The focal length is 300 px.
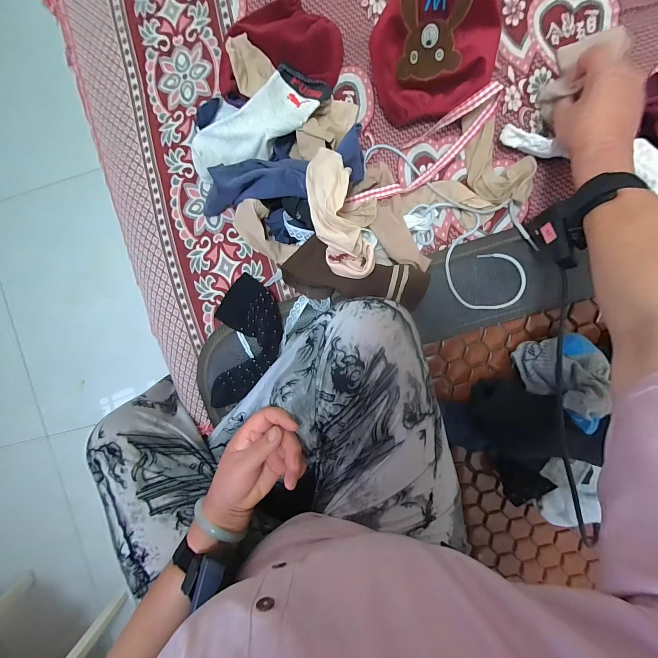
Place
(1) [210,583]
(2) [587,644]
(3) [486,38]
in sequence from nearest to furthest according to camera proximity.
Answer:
(2) [587,644], (1) [210,583], (3) [486,38]

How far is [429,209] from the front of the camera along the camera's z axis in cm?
41.0

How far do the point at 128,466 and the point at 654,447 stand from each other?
50.6cm

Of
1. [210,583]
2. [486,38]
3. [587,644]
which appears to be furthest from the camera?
[486,38]

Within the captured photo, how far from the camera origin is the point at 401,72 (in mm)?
388

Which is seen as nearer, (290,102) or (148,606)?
(148,606)

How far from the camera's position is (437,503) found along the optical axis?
0.344 m

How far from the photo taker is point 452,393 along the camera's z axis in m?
0.425

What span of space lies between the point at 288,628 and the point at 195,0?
0.717 metres

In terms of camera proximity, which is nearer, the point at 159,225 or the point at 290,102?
the point at 290,102

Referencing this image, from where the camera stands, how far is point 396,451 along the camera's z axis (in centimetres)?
33.5

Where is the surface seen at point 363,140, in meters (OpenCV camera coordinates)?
(0.048, -0.261, 0.422)

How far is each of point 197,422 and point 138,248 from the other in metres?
0.284

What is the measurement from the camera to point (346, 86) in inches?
16.60

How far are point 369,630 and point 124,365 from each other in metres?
1.517

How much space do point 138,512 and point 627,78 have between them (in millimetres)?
716

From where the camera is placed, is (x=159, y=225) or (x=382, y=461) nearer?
(x=382, y=461)

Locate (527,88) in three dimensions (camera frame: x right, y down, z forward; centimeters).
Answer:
(26.3, -31.8, 40.4)

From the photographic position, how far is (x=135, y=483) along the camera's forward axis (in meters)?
0.385

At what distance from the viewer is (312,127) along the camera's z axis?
374 mm

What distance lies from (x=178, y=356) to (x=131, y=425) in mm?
112

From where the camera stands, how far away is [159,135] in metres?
0.445

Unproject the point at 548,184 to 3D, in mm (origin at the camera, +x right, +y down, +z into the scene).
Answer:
(295, -195, 410)
